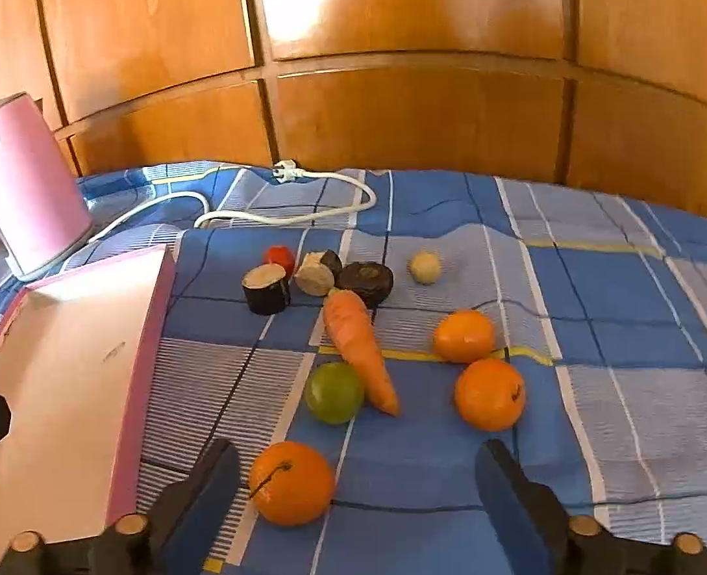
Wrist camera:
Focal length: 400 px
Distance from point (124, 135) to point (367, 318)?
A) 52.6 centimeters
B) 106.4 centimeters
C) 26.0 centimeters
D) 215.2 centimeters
A)
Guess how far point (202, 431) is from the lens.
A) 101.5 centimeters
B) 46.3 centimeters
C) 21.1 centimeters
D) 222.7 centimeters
C)
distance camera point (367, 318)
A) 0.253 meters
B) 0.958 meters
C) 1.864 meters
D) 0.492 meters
A)
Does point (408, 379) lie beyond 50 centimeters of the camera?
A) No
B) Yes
A)
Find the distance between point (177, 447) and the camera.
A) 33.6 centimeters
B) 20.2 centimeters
B)
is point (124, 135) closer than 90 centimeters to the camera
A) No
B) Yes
B)
